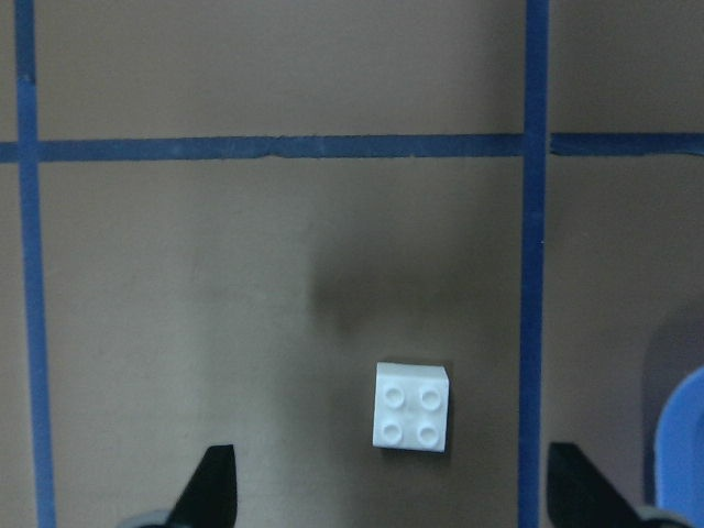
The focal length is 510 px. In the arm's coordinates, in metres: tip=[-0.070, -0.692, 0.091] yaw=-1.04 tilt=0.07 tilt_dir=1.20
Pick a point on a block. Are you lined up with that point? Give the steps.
Block: pixel (411, 396)
Spot straight below the gripper: (390, 389)
Error right in the image ≈ 0.009 m
Error up in the image ≈ -0.004 m
Image right, in the arm's axes = (cos(yaw), sin(yaw)) = (cos(-1.04), sin(-1.04)) = (0.506, -0.862)
Image up, in the arm's axes = (-sin(yaw), cos(yaw)) = (0.862, 0.506)
Move = error right · image right + error up · image up = 0.009 · (0.506, -0.862) + (-0.004) · (0.862, 0.506) = (0.001, -0.010) m
Goal = tip + move = (-0.070, -0.692) + (0.001, -0.010) = (-0.069, -0.702) m
Distance to move = √(0.001² + (-0.010)²) = 0.010 m
Lined up (within 0.02 m)? 0.010 < 0.02, so yes
